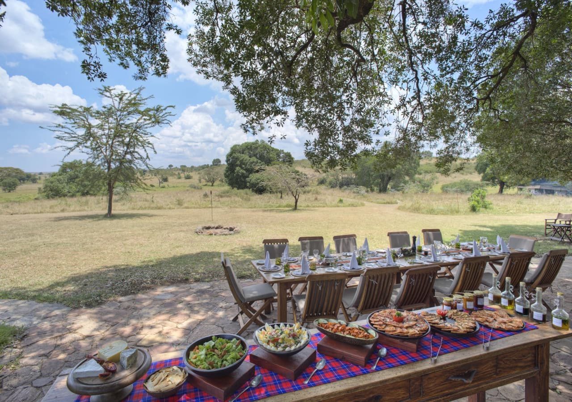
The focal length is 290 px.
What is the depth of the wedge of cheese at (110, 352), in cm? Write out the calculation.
Opposite edges: (99, 349), (125, 349)
Physical size parallel to the image plane ≈ 13.3 cm
Apparent size = 125 − 99 = 26 px
Distance from the camera = focal length × physical size / apparent size = 290 × 13.3 / 26 = 148.3 cm
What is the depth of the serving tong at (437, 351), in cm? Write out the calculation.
Opposite edges: (440, 336), (435, 362)
Physical size parallel to the image plane ≈ 16.1 cm
Apparent size = √((440 − 435)² + (362 − 336)²) = 26 px
Distance from the camera = focal length × physical size / apparent size = 290 × 16.1 / 26 = 179.6 cm
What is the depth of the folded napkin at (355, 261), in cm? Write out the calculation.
Opposite edges: (352, 252), (357, 269)
Physical size parallel to the image plane ≈ 28.0 cm
Apparent size = √((357 − 352)² + (269 − 252)²) = 18 px
Distance from the camera = focal length × physical size / apparent size = 290 × 28.0 / 18 = 451.1 cm
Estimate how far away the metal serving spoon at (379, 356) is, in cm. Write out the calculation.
Opposite edges: (383, 346), (374, 369)
Physical size parallel to the image plane ≈ 15.0 cm
Apparent size = √((383 − 374)² + (369 − 346)²) = 25 px
Distance from the camera = focal length × physical size / apparent size = 290 × 15.0 / 25 = 174.0 cm
